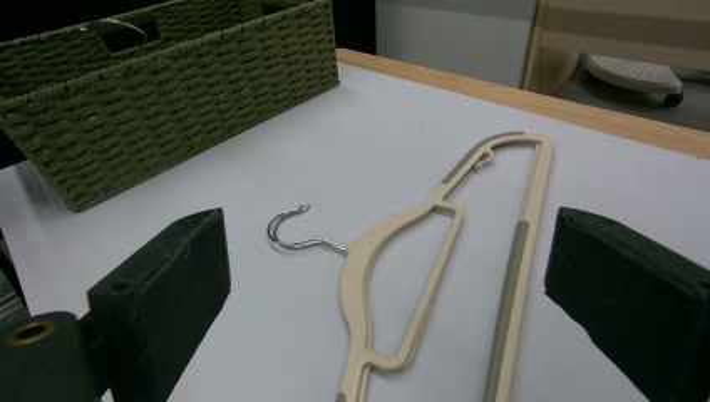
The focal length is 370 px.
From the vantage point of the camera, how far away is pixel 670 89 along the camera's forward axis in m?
1.457

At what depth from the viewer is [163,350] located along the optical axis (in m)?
0.067

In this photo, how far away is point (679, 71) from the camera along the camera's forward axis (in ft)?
5.382

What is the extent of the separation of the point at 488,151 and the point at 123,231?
1.194 feet

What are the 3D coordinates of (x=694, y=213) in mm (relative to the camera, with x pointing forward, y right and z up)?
(284, 267, -10)

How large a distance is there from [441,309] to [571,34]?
4.619 feet

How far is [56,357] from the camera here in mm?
51

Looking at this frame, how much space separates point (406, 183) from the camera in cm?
35.3

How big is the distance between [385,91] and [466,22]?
3.755 ft

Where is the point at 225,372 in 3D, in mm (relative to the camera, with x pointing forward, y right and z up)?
(229, -81, -109)

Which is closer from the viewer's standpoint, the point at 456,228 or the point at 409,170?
the point at 456,228

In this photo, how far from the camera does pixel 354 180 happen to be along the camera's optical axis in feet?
1.204

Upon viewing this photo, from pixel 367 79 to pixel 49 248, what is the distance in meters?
0.438

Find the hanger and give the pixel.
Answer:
[419, 243]

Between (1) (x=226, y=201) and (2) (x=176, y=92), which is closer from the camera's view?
(1) (x=226, y=201)

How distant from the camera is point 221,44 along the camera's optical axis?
0.401 metres

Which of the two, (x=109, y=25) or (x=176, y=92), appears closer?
(x=176, y=92)

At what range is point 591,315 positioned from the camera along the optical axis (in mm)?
82
